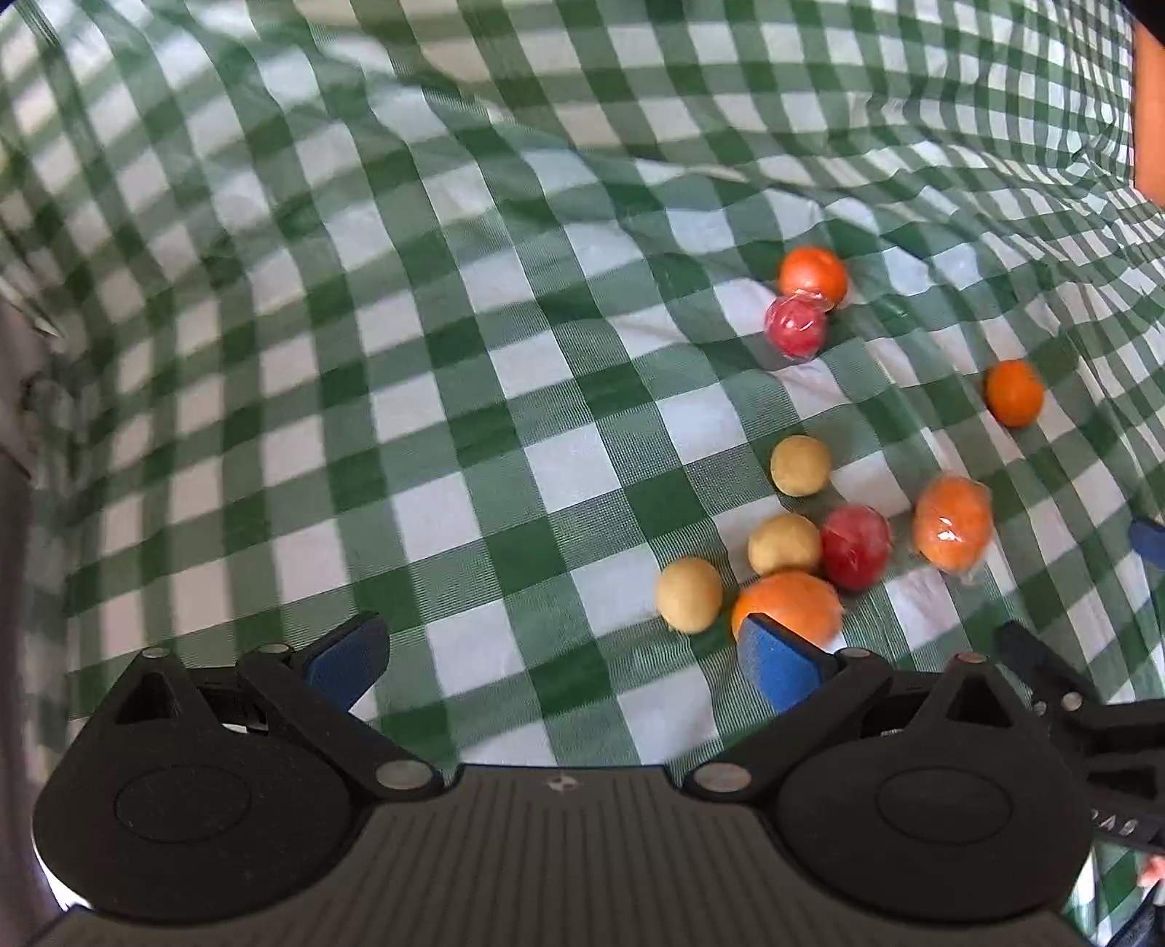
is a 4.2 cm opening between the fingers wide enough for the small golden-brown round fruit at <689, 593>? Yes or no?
Yes
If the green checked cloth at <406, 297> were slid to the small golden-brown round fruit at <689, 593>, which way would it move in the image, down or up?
Down
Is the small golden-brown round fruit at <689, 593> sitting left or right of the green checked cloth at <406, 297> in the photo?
Right
